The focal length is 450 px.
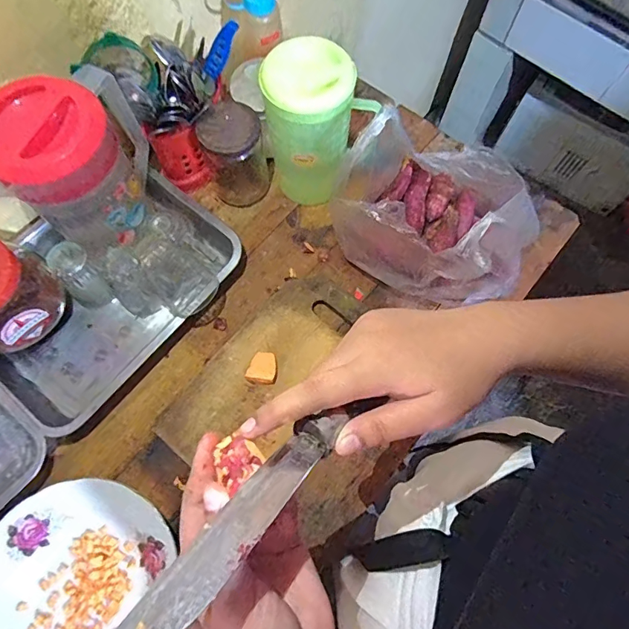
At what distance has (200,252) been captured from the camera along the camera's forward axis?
58.9cm

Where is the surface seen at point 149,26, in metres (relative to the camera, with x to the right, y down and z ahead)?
(-0.212, -0.370, 0.575)

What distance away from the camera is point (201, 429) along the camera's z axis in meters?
0.553

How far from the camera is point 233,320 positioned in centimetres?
61.5

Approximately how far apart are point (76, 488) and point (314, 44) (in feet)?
1.872

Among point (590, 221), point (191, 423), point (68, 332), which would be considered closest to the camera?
point (191, 423)

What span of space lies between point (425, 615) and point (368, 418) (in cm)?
20.1

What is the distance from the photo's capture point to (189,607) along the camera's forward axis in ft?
0.586

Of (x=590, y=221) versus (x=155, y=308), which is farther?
(x=590, y=221)

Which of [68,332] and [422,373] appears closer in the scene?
[422,373]

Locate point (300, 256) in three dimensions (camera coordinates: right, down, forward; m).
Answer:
(-0.021, -0.084, 0.650)

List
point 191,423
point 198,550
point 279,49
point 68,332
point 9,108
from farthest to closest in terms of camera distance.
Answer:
point 68,332
point 191,423
point 279,49
point 9,108
point 198,550

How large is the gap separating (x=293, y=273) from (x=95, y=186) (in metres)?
0.269

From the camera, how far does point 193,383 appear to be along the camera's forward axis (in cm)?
58.2

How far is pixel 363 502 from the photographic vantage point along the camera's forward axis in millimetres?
538

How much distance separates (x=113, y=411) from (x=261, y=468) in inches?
16.51

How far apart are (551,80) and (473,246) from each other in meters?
1.121

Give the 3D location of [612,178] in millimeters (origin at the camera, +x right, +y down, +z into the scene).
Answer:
(943, -430, 1417)

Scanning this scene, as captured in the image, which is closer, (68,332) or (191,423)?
(191,423)

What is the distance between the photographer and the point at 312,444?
0.818 ft

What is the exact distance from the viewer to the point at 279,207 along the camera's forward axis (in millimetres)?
676

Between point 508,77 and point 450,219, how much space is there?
3.170 ft

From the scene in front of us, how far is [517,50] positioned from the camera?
1.192 meters
